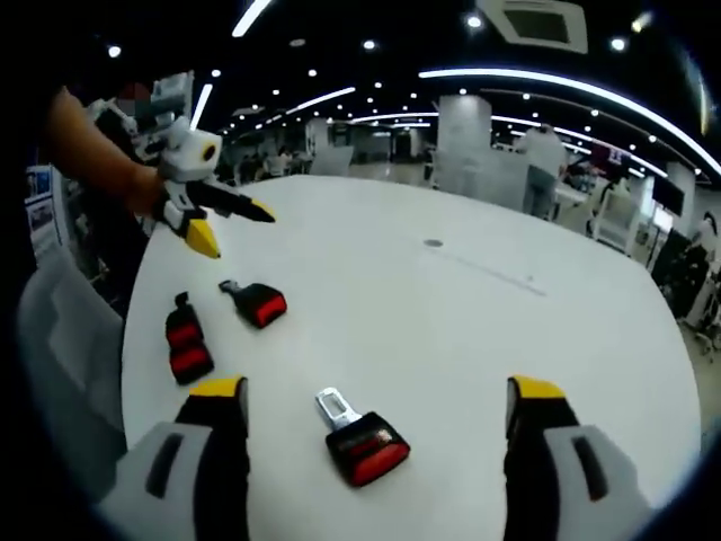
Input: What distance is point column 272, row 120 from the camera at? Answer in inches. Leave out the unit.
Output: 191.0
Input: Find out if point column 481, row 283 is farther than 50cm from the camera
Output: no
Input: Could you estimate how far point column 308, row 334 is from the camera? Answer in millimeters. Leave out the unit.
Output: 263
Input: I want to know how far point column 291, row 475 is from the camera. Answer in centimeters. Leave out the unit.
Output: 12.5
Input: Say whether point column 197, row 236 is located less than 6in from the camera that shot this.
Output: no
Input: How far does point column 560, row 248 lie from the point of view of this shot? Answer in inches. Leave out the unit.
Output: 20.0
